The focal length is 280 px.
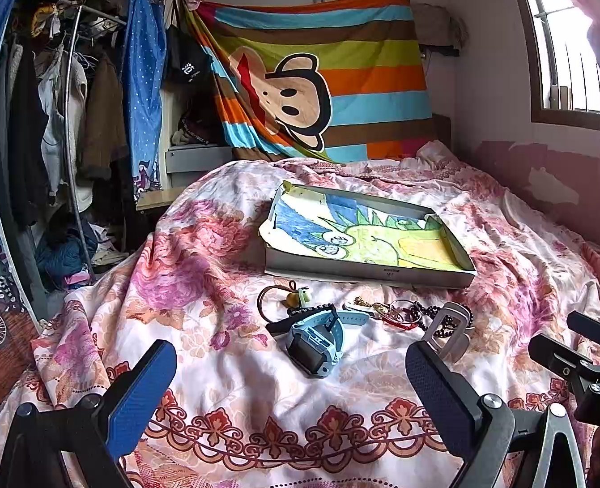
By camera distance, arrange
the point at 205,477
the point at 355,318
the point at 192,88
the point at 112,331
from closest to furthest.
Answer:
1. the point at 205,477
2. the point at 112,331
3. the point at 355,318
4. the point at 192,88

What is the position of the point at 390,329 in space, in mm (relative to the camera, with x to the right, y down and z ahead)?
(109, 100, 305)

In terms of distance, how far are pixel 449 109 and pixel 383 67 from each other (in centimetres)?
62.7

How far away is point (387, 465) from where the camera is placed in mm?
116

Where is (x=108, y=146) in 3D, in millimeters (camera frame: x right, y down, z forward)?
(-713, -383, 805)

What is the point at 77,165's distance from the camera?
0.710 meters

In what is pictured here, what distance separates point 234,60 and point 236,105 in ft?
1.275

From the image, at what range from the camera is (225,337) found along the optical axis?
0.257 m

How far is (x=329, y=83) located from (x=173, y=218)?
1483mm

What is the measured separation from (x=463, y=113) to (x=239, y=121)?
1599mm

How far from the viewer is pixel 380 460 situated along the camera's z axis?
0.394 ft

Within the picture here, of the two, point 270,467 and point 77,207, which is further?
point 77,207

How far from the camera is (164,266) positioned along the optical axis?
0.383m

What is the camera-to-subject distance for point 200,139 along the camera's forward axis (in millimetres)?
1380

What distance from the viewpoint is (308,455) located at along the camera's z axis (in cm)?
14.7

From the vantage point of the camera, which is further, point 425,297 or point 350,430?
point 425,297

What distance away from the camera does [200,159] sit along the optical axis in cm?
137.6

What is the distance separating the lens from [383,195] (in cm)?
89.9

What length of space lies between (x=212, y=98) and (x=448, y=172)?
140.7 centimetres

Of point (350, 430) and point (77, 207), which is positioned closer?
point (350, 430)

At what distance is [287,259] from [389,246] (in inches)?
8.12

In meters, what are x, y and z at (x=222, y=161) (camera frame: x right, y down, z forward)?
(-0.399, -0.435, 1.355)

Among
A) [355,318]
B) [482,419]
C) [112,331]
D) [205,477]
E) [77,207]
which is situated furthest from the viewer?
[77,207]
